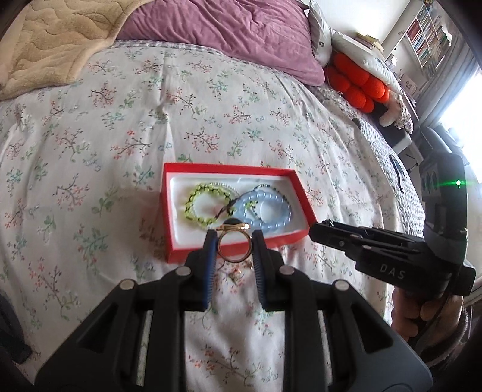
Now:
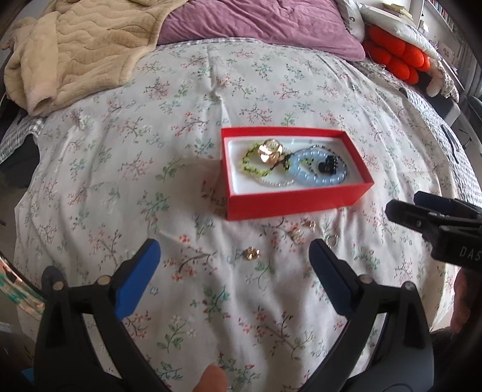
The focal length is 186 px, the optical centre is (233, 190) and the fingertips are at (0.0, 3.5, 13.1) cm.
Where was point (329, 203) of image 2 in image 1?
[271, 245]
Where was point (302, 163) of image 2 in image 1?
[247, 208]
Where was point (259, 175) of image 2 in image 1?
[203, 224]
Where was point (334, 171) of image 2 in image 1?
[279, 215]
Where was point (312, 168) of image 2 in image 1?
[256, 211]
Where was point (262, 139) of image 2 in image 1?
[207, 177]
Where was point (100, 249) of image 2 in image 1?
[42, 286]
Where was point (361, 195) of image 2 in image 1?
[304, 236]
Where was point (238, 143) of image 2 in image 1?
[181, 180]
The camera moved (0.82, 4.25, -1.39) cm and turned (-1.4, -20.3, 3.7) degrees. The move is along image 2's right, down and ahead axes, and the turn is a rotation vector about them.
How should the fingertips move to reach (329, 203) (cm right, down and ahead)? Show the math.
Same point in image 1: (271, 245)
Lens distortion: large, but it has little effect on this depth
With the camera's turn undone = (271, 245) rotated by (1.4, 20.3, -3.7) degrees = (352, 243)
Parallax in y = 243 - 203 = 40 px
Pixels from centre = 243 - 190 = 53 px
Depth = (focal length * move down - pixels from centre * move ahead) / parallax = (186 * 4.25 - 53 * (-1.39)) / 40 = (790.5 - (-73.67)) / 40 = 864.17 / 40 = 21.6 cm
Right of the camera ~ 12.4 cm
Down from the camera ~ 1.7 cm
From the fingertips = (right, down, depth) - fingertips = (12.4, 1.7, 21.6) - (0.0, 3.5, 13.1) = (12.4, -1.8, 8.5) cm
Between the fingers? no
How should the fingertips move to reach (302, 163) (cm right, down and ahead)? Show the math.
Same point in image 1: (247, 208)
Lens distortion: small
With the camera's turn undone = (247, 208) rotated by (1.4, 20.3, -3.7) degrees = (319, 202)
Parallax in y = 202 - 163 = 39 px
Pixels from centre = 202 - 190 = 12 px
Depth = (focal length * move down - pixels from centre * move ahead) / parallax = (186 * 4.25 - 12 * (-1.39)) / 39 = (790.5 - (-16.68)) / 39 = 807.18 / 39 = 20.7 cm
Right of the camera ~ 8.1 cm
Down from the camera ~ -3.1 cm
From the fingertips = (right, down, depth) - fingertips = (8.1, -3.1, 20.7) - (0.0, 3.5, 13.1) = (8.1, -6.6, 7.6) cm
Between the fingers? no
